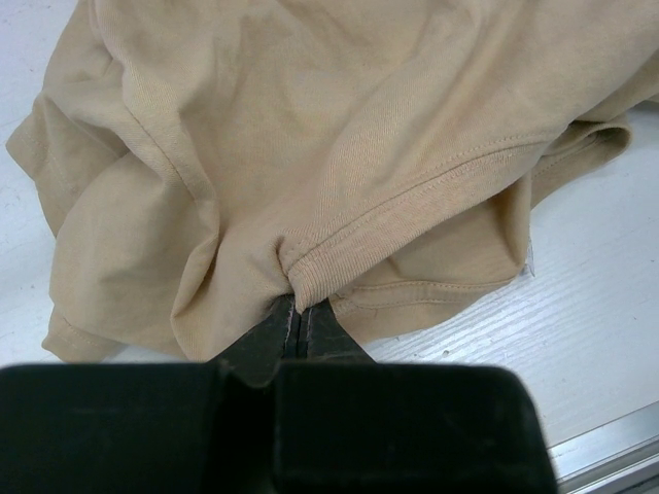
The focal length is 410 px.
I want to know how far the point at [70, 124] is from the camera. A rough figure will do.

207 mm

Which of the point at [409, 350] and the point at [181, 228] is the camera farther from?

the point at [409, 350]

Can you tell how far the point at [656, 179] is from the camera? A rough figure will do.

230 mm

Which of these is closer to the viewer: the point at [490, 22] or the point at [416, 33]?

the point at [490, 22]

